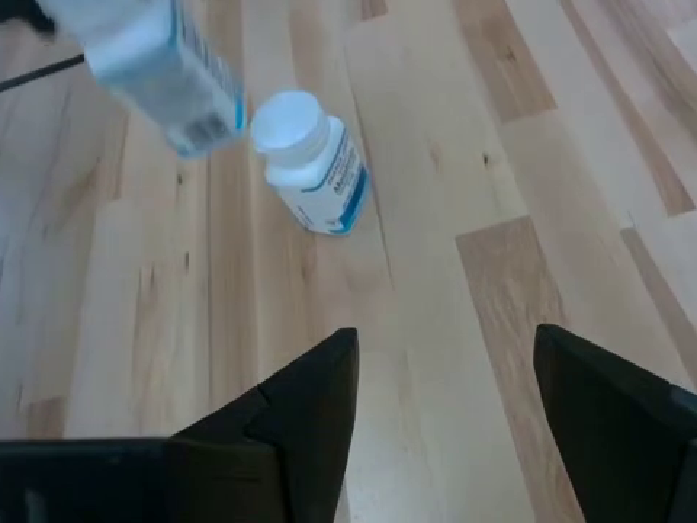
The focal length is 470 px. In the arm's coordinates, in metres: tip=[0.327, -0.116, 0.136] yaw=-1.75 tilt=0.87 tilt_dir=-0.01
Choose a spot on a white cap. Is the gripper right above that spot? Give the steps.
White cap: at (289, 128)
Spot straight below the gripper: (483, 442)
Gap right in the picture: about -0.081 m
Gap up in the picture: about 0.142 m
Picture right, in the arm's axes = (cos(yaw), sin(yaw)) = (cos(-1.75), sin(-1.75)) = (-0.178, -0.984)
Picture up, in the arm's axes = (-sin(yaw), cos(yaw)) = (0.984, -0.178)
Move = gap right * picture right + gap up * picture up = -0.081 * (-0.178, -0.984) + 0.142 * (0.984, -0.178) = (0.154, 0.054) m
New position = tip + move = (0.327, -0.116) + (0.154, 0.054) = (0.481, -0.062) m
Length of the move = sqrt(0.154^2 + 0.054^2) = 0.163 m
Lined up (within 0.02 m)? 0.163 >= 0.02, so no
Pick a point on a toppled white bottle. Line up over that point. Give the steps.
Toppled white bottle: at (151, 58)
Spot straight below the gripper: (483, 442)
Gap right in the picture: about -0.107 m
Gap up in the picture: about 0.122 m
Picture right, in the arm's axes = (cos(yaw), sin(yaw)) = (cos(-1.75), sin(-1.75)) = (-0.178, -0.984)
Picture up, in the arm's axes = (-sin(yaw), cos(yaw)) = (0.984, -0.178)
Move = gap right * picture right + gap up * picture up = -0.107 * (-0.178, -0.984) + 0.122 * (0.984, -0.178) = (0.139, 0.084) m
New position = tip + move = (0.327, -0.116) + (0.139, 0.084) = (0.466, -0.032) m
Length of the move = sqrt(0.139^2 + 0.084^2) = 0.162 m
Lined up already (within 0.02 m)? 0.162 >= 0.02, so no
